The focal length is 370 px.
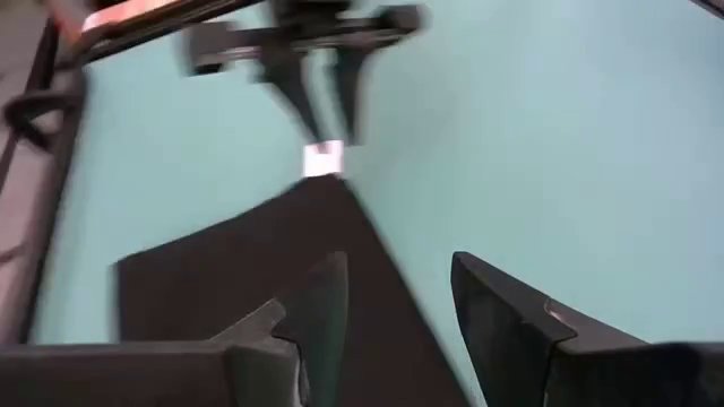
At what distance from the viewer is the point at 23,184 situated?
39.9 cm

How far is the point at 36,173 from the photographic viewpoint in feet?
1.334

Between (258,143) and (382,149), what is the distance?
0.141 metres

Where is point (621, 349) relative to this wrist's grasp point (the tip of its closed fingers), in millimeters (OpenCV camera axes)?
(22, -1, -65)

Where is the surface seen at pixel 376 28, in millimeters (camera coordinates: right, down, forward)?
(8, -133, 272)

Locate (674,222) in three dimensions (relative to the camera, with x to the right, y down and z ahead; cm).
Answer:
(23.4, 1.1, 27.3)

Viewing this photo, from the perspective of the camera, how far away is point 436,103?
1.283 ft

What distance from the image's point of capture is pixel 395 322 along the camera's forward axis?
273 mm

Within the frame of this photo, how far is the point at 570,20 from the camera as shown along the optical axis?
0.423m

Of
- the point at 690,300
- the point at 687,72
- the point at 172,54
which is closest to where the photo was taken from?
the point at 690,300

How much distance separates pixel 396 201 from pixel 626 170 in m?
0.195

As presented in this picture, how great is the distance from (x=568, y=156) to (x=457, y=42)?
0.205 metres

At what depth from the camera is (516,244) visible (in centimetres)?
28.9

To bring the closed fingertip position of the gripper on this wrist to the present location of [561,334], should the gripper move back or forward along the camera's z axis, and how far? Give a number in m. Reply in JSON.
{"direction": "back", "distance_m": 0.049}

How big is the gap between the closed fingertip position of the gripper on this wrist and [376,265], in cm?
19.3

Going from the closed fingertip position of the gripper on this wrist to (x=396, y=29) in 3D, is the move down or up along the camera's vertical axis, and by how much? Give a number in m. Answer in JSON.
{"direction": "up", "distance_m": 0.153}

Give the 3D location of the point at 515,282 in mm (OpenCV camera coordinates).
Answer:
(35, 17, 84)

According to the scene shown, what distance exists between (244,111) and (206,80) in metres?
0.099

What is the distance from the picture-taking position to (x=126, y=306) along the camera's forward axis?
0.319 m

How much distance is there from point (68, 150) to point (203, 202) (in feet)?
0.697

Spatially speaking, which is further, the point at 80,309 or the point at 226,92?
the point at 226,92

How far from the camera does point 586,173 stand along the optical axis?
1.024 feet

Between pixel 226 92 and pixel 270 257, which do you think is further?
pixel 226 92

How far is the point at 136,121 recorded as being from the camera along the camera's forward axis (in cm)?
46.1

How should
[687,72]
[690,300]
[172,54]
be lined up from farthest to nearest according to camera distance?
[172,54]
[687,72]
[690,300]

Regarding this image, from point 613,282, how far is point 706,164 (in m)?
0.138

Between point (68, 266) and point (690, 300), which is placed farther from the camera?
point (68, 266)
